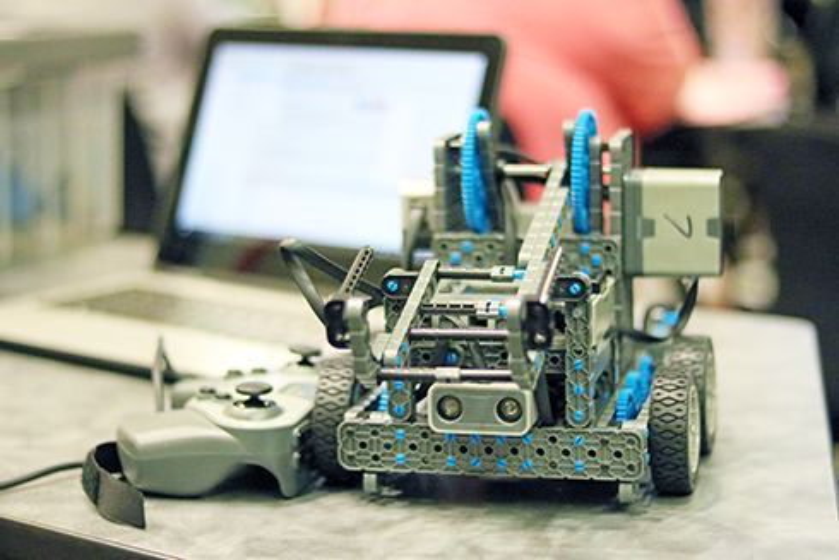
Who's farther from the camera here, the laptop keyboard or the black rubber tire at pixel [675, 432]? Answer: laptop keyboard
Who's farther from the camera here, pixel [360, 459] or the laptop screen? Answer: laptop screen
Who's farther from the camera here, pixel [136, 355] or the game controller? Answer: pixel [136, 355]
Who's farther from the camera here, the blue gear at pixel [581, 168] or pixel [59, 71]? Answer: pixel [59, 71]
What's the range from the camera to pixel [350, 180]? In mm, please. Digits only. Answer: 1238
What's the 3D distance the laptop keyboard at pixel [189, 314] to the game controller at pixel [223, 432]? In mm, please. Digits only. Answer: 336
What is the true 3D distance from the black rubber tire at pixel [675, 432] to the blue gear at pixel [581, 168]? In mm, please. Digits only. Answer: 157
